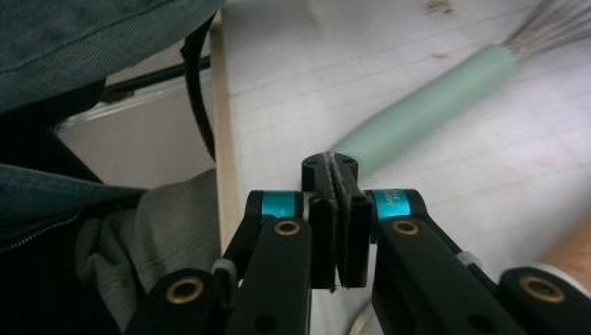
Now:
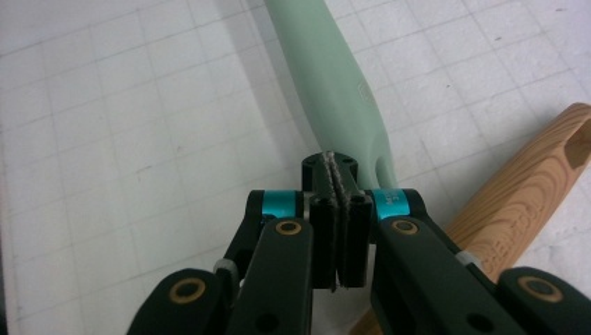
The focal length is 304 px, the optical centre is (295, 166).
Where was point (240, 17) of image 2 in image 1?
[399, 69]
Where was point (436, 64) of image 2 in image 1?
[565, 94]
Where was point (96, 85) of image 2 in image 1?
[300, 109]
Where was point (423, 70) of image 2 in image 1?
[553, 98]
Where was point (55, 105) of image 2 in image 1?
[272, 120]
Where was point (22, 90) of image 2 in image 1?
[252, 112]
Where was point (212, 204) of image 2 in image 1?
[390, 183]
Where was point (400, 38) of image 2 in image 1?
[529, 78]
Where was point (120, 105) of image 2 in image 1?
[317, 120]
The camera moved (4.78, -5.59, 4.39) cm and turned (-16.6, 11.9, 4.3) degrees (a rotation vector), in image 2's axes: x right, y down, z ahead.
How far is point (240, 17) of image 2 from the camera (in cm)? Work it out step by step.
In image 1: (399, 69)
Lens distortion: small
With the camera's turn undone = (399, 69) rotated by (16.6, -11.9, -4.3) degrees = (330, -40)
Parallax in x = 330 - 240 = 90 px
Pixels from centre = 330 - 295 = 35 px
Depth = (focal length · move right - pixels from centre · move ahead) / parallax = (304 · 4.78 - 35 · 4.39) / 90 = (1453.12 - 153.65) / 90 = 1299.47 / 90 = 14.4 cm
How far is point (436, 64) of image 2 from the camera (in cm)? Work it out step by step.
In image 1: (565, 94)
Lens distortion: small
With the camera's turn undone = (565, 94) rotated by (16.6, -11.9, -4.3) degrees = (483, -8)
Parallax in y = -8 - 64 = -72 px
Pixels from centre = -8 - 166 = -174 px
Depth = (focal length · move down - pixels from centre · move ahead) / parallax = (304 · (-5.59) - (-174) · 4.39) / (-72) = (-1699.36 - (-763.86)) / (-72) = -935.5 / (-72) = 13.0 cm
